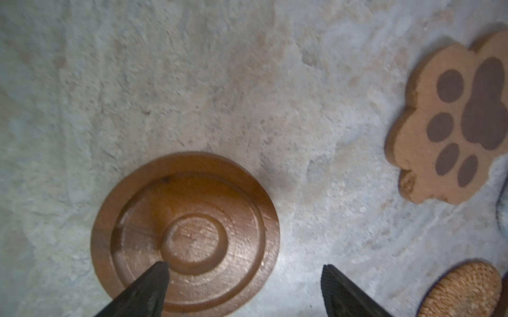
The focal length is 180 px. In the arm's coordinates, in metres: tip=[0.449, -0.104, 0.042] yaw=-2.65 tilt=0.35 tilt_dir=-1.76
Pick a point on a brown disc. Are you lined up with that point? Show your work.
Brown disc: at (189, 213)
Going straight down, the gripper lands at: (239, 238)
Offset right in the image ≈ -0.031 m
Offset up in the image ≈ 0.020 m
Image right, in the arm's axes = (cos(yaw), sin(yaw)) = (cos(-2.65), sin(-2.65)) = (-0.882, -0.472)
Image up, in the arm's axes = (-sin(yaw), cos(yaw)) = (0.472, -0.882)
Move = offset right × image right + offset up × image up = -0.031 × (-0.882, -0.472) + 0.020 × (0.472, -0.882) = (0.037, -0.003) m
New position = tip + move = (0.449, -0.104) + (0.037, -0.003) = (0.486, -0.107) m
Length of the move = √(0.037² + (-0.003)²) = 0.037 m
Lined up (within 0.02 m)? 0.037 ≥ 0.02, so no
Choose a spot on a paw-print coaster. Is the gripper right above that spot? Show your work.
Paw-print coaster: at (447, 139)
Going straight down, the gripper lands at: (239, 238)
Offset right in the image ≈ 0.153 m
Offset up in the image ≈ 0.060 m
Image right, in the arm's axes = (cos(yaw), sin(yaw)) = (cos(-2.65), sin(-2.65)) = (-0.882, -0.472)
Image up, in the arm's axes = (-sin(yaw), cos(yaw)) = (0.472, -0.882)
Move = offset right × image right + offset up × image up = 0.153 × (-0.882, -0.472) + 0.060 × (0.472, -0.882) = (-0.107, -0.125) m
New position = tip + move = (0.449, -0.104) + (-0.107, -0.125) = (0.342, -0.229) m
Length of the move = √((-0.107)² + (-0.125)²) = 0.165 m
Lined up (within 0.02 m)? 0.165 ≥ 0.02, so no
